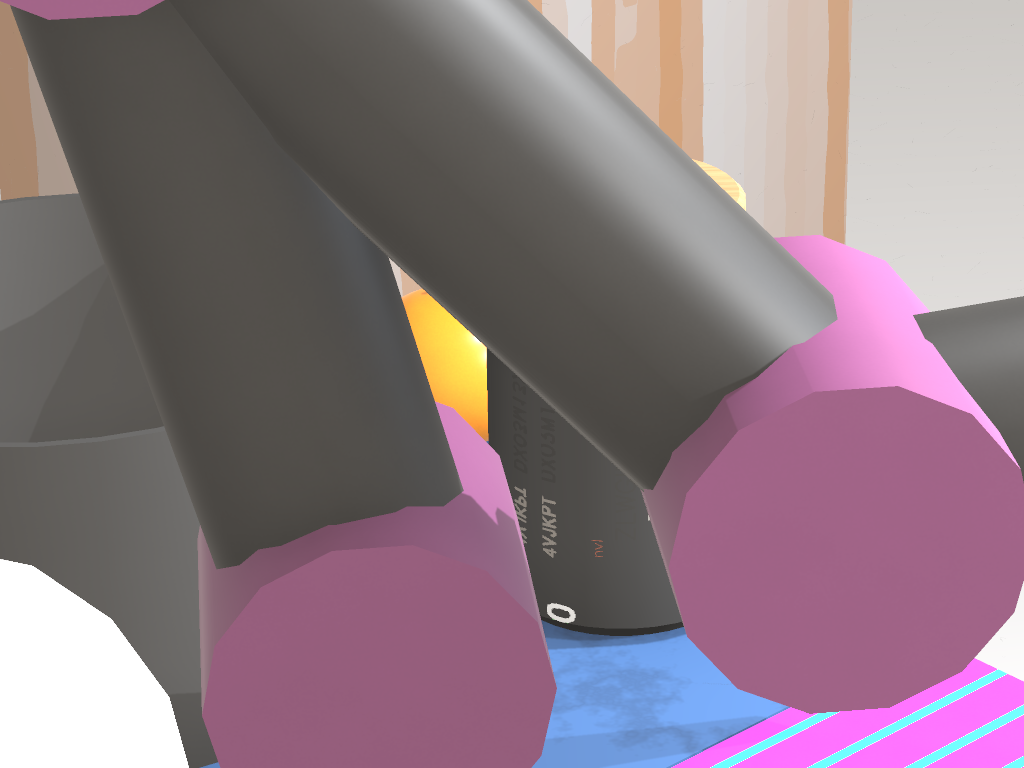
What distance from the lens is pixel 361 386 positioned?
724 millimetres

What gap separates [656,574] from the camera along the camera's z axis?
996 millimetres

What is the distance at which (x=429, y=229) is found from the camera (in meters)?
0.693

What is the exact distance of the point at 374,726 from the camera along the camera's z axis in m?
0.740

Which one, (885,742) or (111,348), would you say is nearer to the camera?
(885,742)

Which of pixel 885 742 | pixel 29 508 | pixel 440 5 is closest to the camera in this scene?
pixel 440 5

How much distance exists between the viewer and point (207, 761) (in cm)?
94.3

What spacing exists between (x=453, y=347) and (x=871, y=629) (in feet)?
1.357

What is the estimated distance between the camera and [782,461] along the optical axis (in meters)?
0.692

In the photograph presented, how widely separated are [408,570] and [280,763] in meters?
0.059

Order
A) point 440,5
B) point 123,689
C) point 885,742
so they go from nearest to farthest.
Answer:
point 123,689
point 440,5
point 885,742

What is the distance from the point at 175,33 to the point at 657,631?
38.7cm

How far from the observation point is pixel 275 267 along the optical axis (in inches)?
27.74

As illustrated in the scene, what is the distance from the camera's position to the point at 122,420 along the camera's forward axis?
109.3 centimetres

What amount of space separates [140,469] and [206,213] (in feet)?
0.685

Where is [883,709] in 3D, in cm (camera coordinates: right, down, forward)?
(11.5, 10.1, 96.8)

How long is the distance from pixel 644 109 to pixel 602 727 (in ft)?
4.525

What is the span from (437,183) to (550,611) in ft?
1.131

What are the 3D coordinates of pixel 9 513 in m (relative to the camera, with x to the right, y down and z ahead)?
(-0.144, 0.037, 0.891)

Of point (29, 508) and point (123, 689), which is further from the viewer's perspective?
point (29, 508)

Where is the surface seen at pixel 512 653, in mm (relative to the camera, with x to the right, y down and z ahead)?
(0, 64, 735)

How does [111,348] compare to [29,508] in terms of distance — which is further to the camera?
[111,348]

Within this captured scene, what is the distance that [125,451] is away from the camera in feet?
2.913
